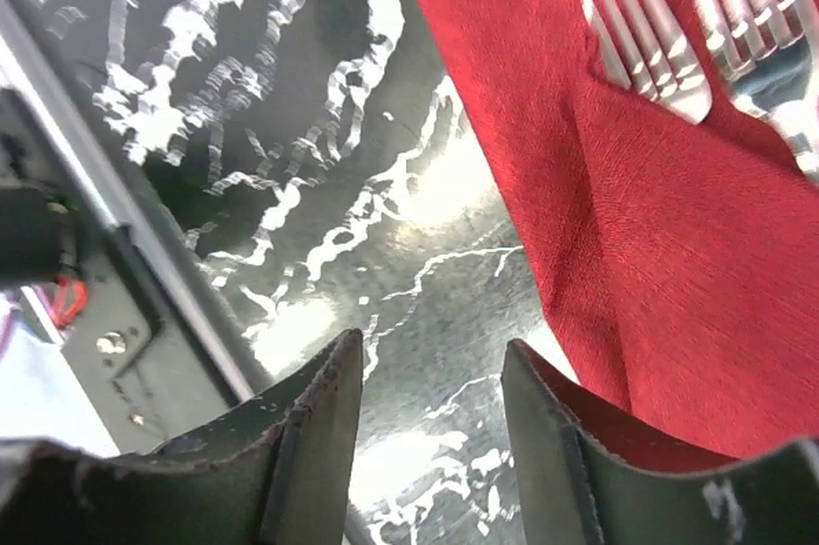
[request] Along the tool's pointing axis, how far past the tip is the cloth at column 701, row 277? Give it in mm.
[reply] The cloth at column 701, row 277 is 27 mm ahead.
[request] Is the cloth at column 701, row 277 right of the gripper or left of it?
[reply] Pretty sure it's right.
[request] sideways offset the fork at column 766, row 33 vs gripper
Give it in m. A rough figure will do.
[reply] Estimate: 0.11 m right.
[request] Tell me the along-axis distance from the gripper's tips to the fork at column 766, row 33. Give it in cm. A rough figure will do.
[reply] Estimated 8 cm.
